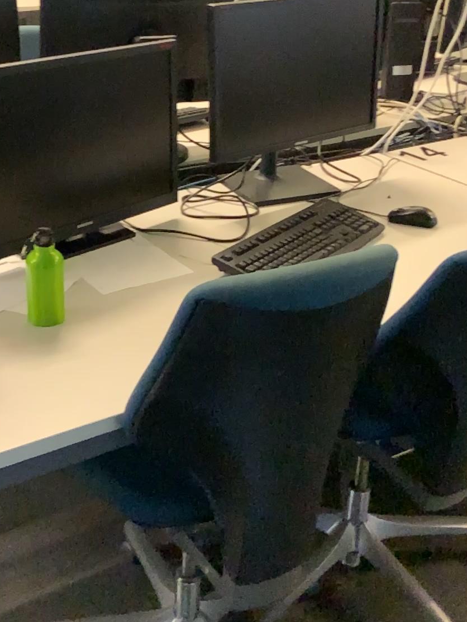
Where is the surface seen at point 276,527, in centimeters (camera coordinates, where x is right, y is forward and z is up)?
(7, 142, -33)

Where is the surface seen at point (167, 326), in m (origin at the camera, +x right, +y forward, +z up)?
(-0.09, 1.20, -0.02)

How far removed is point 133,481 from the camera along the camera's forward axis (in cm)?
153

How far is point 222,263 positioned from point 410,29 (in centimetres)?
167

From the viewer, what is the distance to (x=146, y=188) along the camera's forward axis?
200 cm

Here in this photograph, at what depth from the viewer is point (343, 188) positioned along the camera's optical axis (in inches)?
89.5

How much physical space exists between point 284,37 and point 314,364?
1.07 metres

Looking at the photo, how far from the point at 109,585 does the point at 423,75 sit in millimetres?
1573

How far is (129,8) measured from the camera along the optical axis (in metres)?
2.28

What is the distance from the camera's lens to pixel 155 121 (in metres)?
1.95

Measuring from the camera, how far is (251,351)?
3.96ft

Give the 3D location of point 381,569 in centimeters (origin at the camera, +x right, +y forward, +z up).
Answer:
(32, 202, -56)

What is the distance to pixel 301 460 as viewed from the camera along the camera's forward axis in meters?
1.43

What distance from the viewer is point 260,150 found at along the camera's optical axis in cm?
214

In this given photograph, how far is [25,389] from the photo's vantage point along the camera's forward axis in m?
1.37
